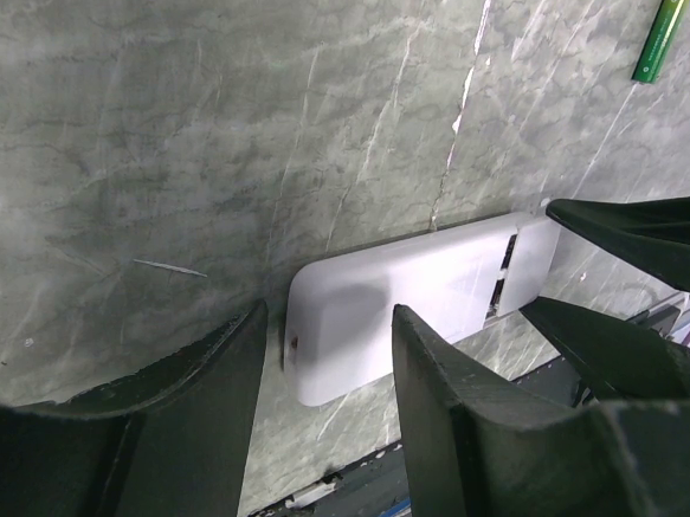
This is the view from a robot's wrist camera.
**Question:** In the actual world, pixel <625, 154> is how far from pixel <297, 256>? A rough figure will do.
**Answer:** Just about 9 inches.

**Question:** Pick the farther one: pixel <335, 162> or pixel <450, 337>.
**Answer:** I think pixel <450, 337>.

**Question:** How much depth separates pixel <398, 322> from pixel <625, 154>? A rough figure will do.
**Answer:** by 6 inches

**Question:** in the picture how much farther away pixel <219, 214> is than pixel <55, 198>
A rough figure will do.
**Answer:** by 1 inch

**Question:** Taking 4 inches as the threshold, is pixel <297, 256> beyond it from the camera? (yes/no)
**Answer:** yes

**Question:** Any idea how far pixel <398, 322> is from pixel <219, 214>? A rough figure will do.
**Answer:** My estimate is 2 inches.

